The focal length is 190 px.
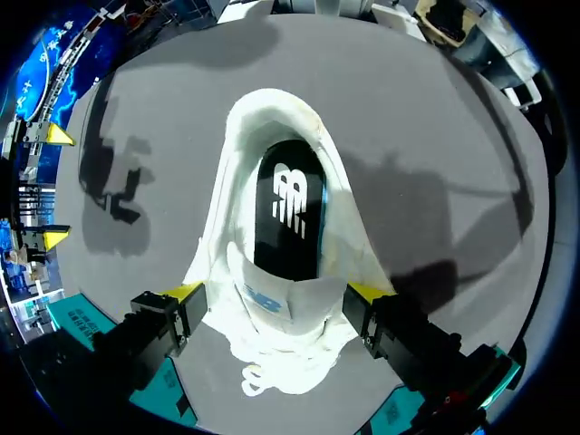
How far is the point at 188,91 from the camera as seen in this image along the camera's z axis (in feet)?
0.68

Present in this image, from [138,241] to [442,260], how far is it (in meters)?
0.42

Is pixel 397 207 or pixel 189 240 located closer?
pixel 397 207

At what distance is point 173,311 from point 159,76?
364mm

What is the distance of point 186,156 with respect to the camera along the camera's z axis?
20.9cm

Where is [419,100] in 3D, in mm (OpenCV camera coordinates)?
(180, -155, 170)

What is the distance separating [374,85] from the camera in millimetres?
178

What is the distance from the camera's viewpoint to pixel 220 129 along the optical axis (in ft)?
0.67

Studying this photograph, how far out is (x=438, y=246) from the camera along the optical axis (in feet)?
0.58

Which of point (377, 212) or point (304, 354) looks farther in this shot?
point (377, 212)

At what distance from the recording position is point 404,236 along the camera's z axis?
0.598ft

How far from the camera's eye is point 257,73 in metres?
0.20

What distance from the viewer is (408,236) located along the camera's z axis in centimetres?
18.2

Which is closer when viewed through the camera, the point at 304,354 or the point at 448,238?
the point at 304,354

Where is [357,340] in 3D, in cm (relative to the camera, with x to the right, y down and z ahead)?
(9.3, 15.5, 19.2)

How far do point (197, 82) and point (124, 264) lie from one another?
0.31 m

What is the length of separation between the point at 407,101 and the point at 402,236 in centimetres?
17.1

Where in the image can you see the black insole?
[291, 207]
